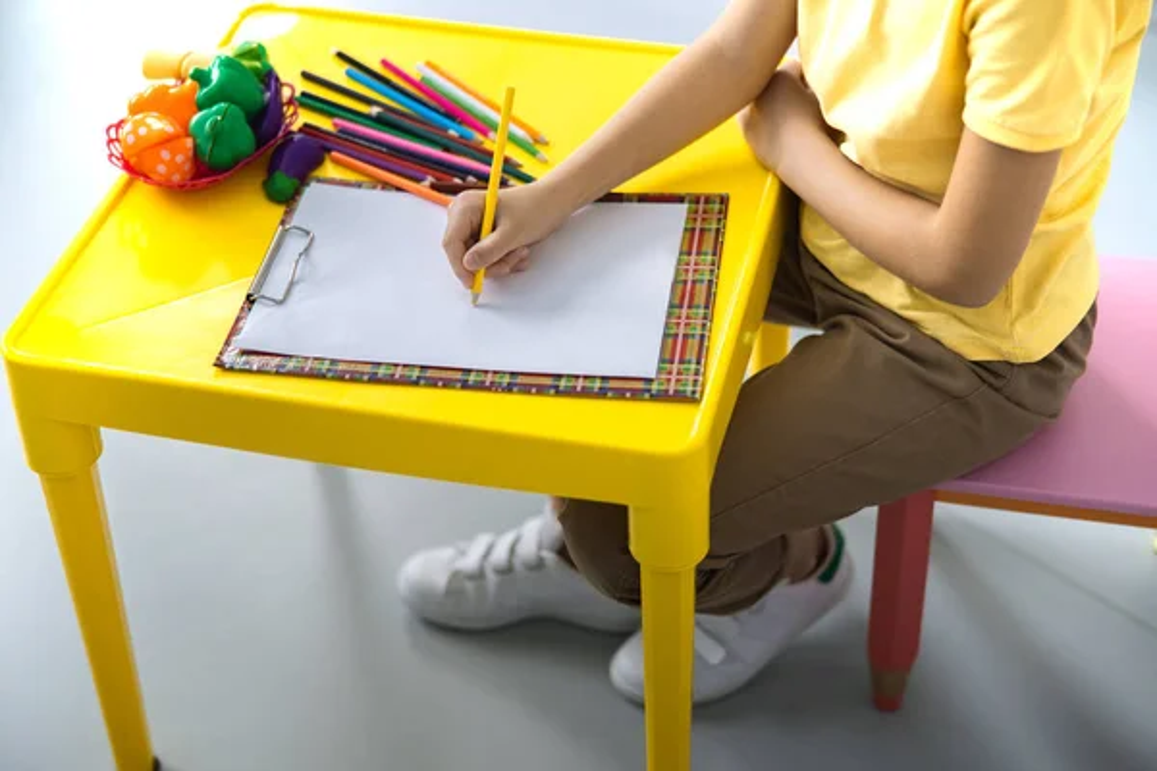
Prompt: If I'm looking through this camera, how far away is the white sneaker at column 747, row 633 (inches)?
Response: It's 75.1 inches away.

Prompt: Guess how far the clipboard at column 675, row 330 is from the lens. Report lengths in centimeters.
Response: It's roughly 154.9 centimeters from the lens.

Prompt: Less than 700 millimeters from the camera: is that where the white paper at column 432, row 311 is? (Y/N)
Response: N

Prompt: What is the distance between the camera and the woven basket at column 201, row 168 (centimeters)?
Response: Its depth is about 167.2 centimeters.

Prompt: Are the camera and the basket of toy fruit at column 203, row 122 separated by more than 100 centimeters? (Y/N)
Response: Y

